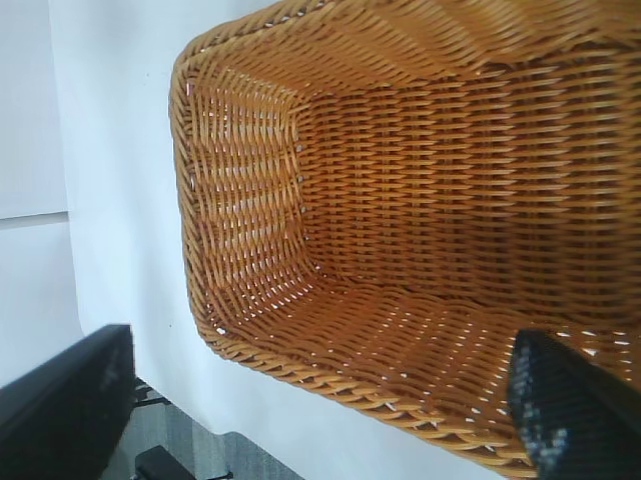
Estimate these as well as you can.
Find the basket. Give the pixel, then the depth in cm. (401, 200), 29.6 cm
